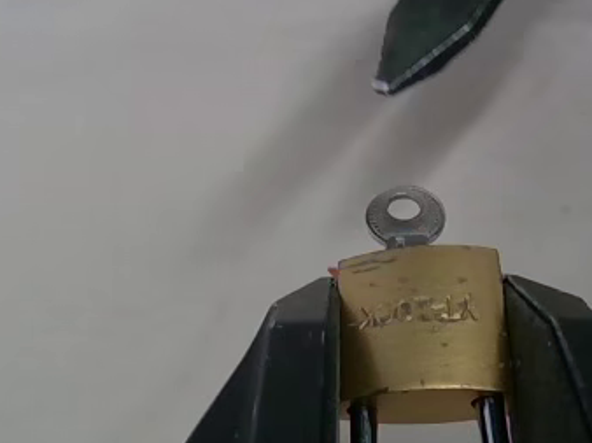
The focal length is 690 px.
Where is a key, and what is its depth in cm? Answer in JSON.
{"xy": [401, 212], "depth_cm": 12.4}
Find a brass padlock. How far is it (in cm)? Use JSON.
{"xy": [419, 326], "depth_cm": 9.2}
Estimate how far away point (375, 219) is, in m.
0.12
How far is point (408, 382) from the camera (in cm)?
8.9
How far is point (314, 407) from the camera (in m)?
0.07
